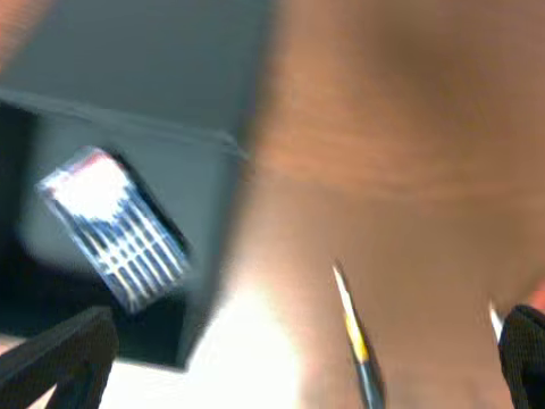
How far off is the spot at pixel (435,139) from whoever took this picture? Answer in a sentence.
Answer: The distance from the camera to the spot at pixel (435,139) is 35.0cm.
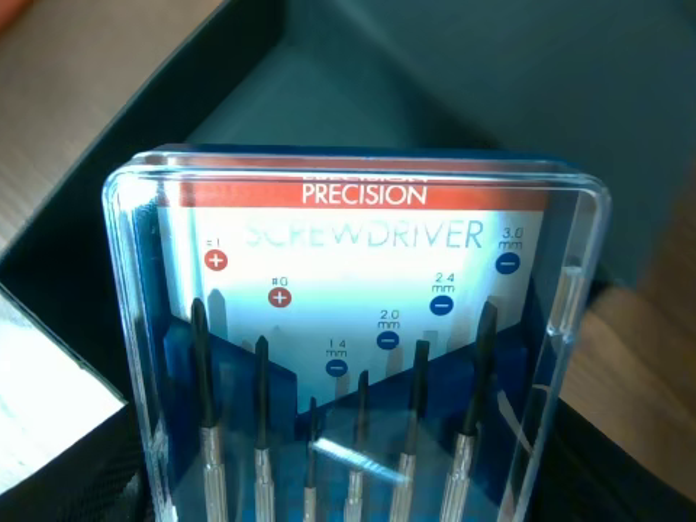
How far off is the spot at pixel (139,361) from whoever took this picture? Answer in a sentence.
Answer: The distance from the camera to the spot at pixel (139,361) is 7.5cm.
